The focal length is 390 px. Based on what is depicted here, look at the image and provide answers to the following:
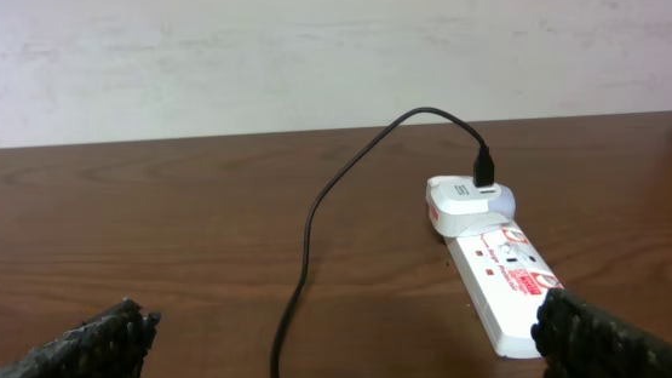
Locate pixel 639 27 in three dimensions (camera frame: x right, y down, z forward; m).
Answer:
(0.429, -0.228, 0.556)

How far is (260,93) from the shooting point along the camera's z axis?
0.583 meters

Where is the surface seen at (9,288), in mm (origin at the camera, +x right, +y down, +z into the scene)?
(-292, 89, 343)

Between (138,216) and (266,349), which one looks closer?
(266,349)

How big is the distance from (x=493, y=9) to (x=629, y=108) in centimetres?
28.5

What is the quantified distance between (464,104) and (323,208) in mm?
313

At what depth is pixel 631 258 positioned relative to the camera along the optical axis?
345mm

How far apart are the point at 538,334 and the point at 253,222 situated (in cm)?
34.5

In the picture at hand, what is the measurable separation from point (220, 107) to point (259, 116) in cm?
5.9

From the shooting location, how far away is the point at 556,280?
28.9 cm

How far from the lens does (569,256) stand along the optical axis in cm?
35.1

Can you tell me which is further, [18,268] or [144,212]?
[144,212]

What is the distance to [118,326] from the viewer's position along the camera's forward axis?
0.275ft

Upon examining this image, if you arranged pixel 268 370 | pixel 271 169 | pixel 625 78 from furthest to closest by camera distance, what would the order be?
1. pixel 625 78
2. pixel 271 169
3. pixel 268 370

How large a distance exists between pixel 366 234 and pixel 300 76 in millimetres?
289

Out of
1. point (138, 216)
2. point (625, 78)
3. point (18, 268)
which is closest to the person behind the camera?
point (18, 268)

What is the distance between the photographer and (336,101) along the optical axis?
595 millimetres

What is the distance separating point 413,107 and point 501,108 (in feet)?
0.456

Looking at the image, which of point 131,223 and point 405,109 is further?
point 405,109

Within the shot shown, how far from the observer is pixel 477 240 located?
330 mm

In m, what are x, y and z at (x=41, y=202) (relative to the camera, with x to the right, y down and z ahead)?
(-0.356, 0.017, 0.466)

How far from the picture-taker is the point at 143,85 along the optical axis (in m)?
0.568

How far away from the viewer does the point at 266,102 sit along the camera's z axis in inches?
23.22
